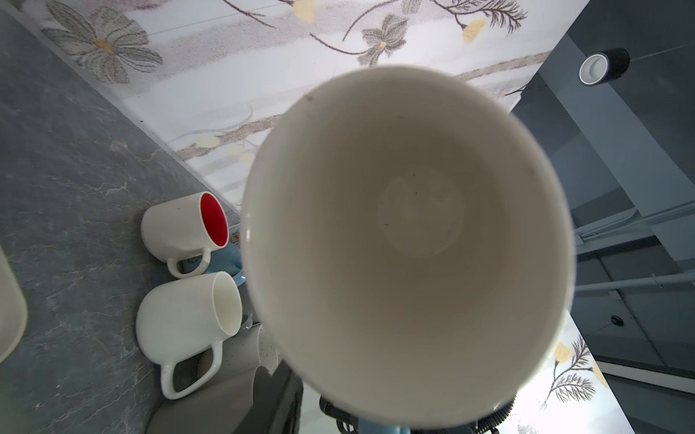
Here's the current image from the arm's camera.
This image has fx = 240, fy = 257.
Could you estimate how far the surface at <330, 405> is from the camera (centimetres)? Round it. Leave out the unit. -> 16
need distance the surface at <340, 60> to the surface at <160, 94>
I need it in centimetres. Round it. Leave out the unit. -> 32
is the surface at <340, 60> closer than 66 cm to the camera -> Yes
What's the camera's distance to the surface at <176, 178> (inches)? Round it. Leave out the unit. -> 18
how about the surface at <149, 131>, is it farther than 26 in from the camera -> No
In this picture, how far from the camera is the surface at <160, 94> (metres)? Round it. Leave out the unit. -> 0.40
